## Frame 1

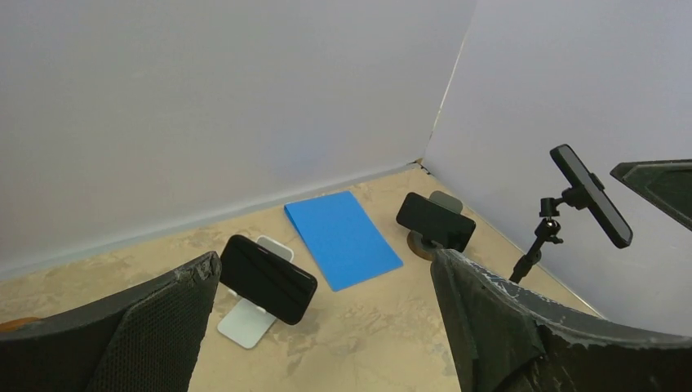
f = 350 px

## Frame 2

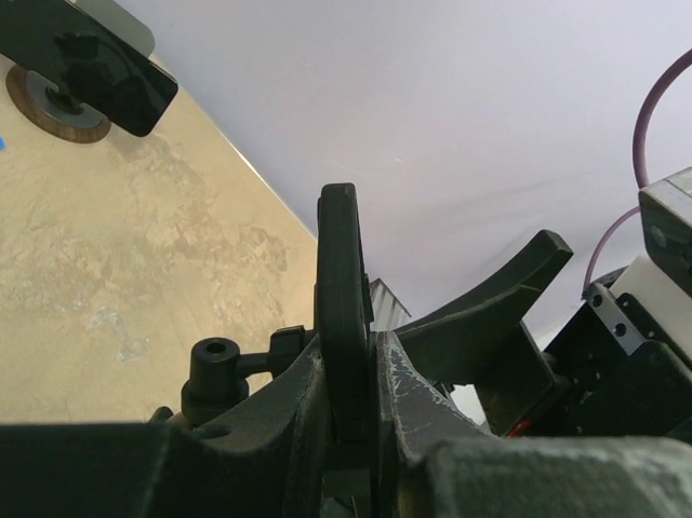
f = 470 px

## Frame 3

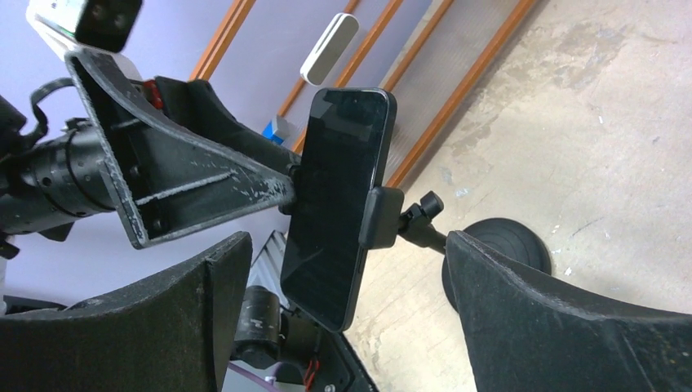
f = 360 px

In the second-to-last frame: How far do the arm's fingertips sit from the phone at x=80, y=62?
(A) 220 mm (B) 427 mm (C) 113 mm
B

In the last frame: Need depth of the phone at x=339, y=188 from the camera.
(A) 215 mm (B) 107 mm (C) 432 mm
A

